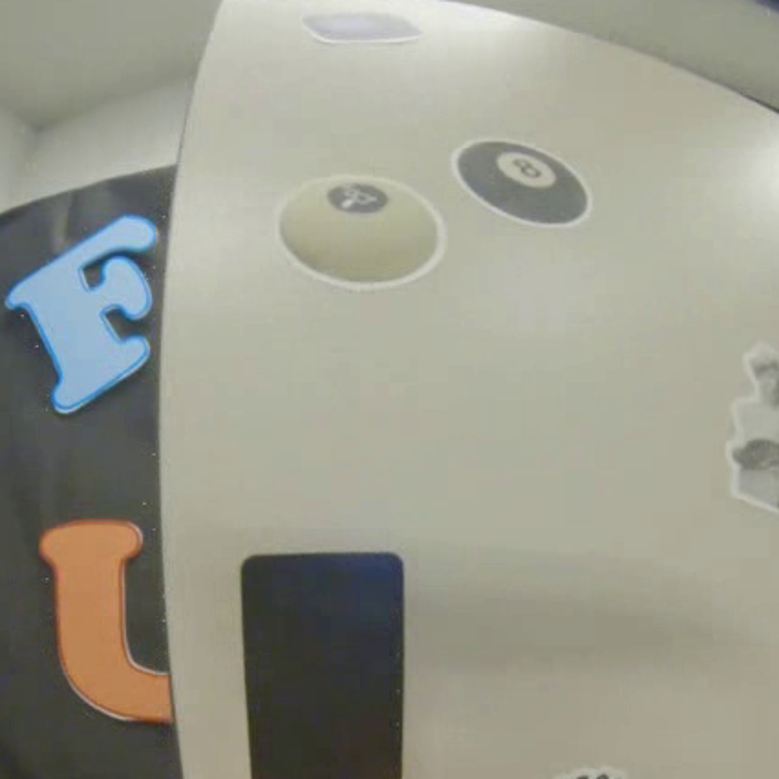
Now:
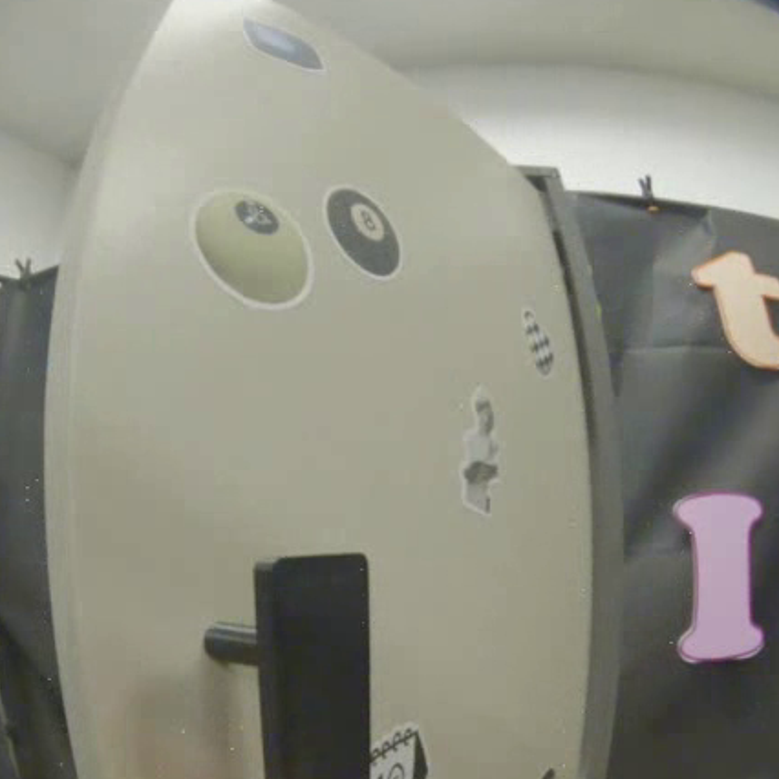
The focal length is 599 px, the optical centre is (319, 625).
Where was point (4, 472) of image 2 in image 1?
out of view
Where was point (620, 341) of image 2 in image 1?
hidden
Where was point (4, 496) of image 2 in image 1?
out of view
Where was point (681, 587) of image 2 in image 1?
hidden
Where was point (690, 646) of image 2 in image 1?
hidden
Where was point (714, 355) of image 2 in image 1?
hidden
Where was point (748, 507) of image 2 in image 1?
out of view
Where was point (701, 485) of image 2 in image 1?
hidden
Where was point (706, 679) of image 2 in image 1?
hidden
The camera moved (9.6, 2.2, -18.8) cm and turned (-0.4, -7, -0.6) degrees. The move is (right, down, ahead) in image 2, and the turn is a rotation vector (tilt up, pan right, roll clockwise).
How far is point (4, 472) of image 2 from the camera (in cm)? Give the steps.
Match in image 1: out of view, so can't triangulate
Depth ~ 107.7 cm
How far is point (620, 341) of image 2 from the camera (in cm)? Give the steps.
Match in image 1: hidden, so can't triangulate
Depth ~ 77.4 cm
